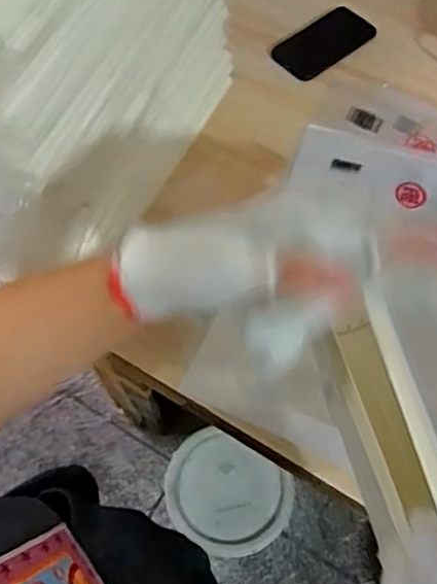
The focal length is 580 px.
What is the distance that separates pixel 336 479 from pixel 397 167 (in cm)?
40.1

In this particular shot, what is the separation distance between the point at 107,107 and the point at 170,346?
243mm

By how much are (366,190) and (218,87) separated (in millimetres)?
243

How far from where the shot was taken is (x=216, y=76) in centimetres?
76.5

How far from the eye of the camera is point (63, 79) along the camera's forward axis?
1.263 ft

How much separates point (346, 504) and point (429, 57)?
95.9 cm

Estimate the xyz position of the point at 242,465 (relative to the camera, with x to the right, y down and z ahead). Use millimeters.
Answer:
(48, 348, 1151)

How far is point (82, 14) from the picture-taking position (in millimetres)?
375

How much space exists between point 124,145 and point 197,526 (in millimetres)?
784

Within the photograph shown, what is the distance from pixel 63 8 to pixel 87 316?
18.3cm

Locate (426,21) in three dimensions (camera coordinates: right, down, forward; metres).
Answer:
(0.306, -0.396, 0.854)

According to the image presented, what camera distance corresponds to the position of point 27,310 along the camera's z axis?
366mm

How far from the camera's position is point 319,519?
4.301ft

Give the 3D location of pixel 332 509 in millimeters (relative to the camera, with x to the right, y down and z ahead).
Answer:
(263, 501, 1318)

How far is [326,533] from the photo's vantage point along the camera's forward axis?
4.264 feet

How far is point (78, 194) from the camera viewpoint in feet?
1.593

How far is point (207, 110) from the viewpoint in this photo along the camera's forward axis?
2.553 feet

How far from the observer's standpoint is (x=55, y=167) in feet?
1.405
